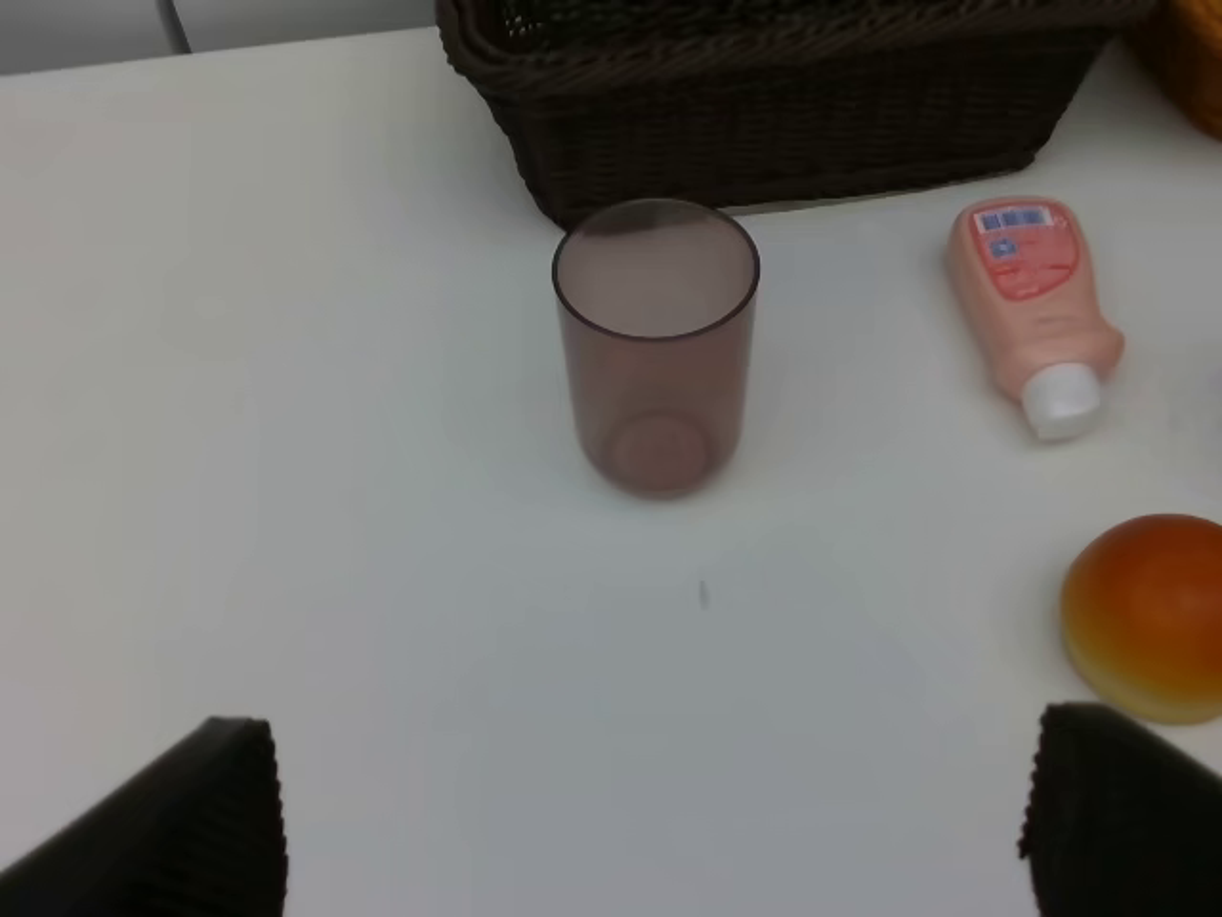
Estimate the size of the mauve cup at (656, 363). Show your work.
Actual size ~ 10.7 cm
Edges: (656, 199), (656, 495)
Apparent size = 495 - 199 = 296 px
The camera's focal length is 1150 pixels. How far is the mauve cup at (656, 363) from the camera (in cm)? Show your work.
Depth = focal length * actual size / apparent size = 1150 * 10.7 / 296 = 41.6 cm
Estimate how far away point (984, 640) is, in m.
0.40
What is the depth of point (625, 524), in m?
0.43
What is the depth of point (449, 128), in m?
0.58
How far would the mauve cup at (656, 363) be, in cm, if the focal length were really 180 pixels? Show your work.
Depth = focal length * actual size / apparent size = 180 * 10.7 / 296 = 6.5 cm
